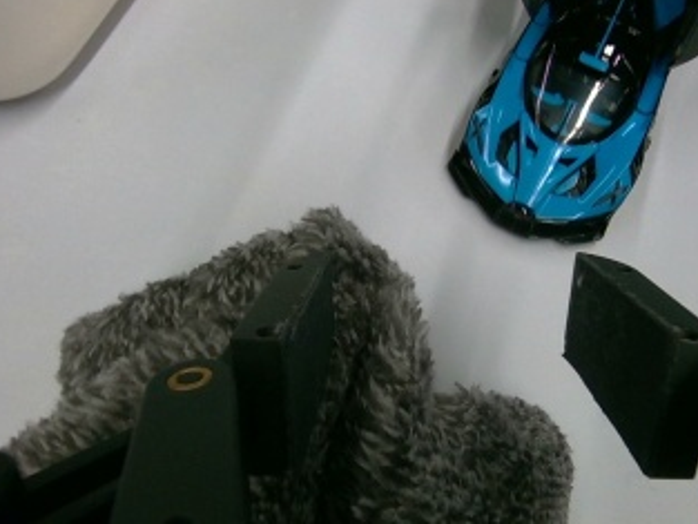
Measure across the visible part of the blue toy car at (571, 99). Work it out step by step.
Actual size ≈ 6.3 cm
Edge pixels: (501, 68), (648, 133)
Size in the image = √((648 − 501)² + (133 − 68)²) = 161 px
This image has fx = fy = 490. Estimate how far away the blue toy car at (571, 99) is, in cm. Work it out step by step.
Distance from the camera = focal length × actual size ÷ size in the image = 490 × 6.3 ÷ 161 = 19.2 cm
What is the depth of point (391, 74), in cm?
21.7
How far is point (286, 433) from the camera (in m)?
0.068
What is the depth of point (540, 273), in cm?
18.7
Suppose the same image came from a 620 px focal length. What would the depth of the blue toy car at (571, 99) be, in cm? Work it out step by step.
Distance from the camera = focal length × actual size ÷ size in the image = 620 × 6.3 ÷ 161 = 24.3 cm
